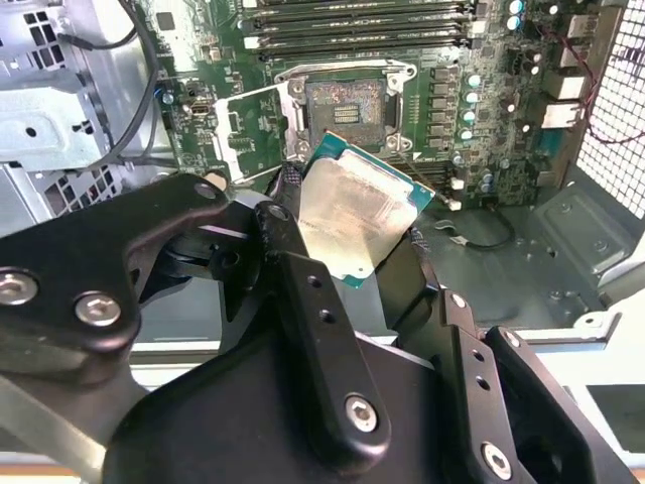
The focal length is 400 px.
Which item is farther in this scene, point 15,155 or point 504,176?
point 504,176

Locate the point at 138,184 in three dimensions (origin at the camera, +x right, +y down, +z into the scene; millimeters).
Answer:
(-167, -52, 365)

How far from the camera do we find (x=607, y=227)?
0.243m

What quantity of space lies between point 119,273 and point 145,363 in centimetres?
21.0

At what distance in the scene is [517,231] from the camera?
0.319 m

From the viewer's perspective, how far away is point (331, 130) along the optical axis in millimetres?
310

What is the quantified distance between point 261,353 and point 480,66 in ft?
0.935

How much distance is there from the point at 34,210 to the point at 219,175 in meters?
0.131

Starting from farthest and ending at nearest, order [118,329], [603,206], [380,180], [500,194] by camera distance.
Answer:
[500,194], [603,206], [380,180], [118,329]

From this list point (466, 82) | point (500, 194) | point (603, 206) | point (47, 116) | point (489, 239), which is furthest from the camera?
point (500, 194)

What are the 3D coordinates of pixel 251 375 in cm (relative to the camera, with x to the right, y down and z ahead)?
(-1.2, 2.3, 6.7)

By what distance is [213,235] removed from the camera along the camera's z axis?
101mm

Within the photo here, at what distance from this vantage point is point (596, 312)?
0.221 metres

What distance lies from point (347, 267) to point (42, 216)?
233 mm

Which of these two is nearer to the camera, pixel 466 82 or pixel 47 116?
pixel 47 116

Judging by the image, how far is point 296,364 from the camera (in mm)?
70

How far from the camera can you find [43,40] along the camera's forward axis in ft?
0.891

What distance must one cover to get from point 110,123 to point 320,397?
0.339 m

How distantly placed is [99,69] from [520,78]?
0.316 metres

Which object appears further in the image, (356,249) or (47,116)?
(47,116)

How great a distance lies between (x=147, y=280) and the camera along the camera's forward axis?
0.095 metres

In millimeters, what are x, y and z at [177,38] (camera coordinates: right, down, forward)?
(-100, -141, 278)

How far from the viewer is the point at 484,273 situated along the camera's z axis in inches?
11.38
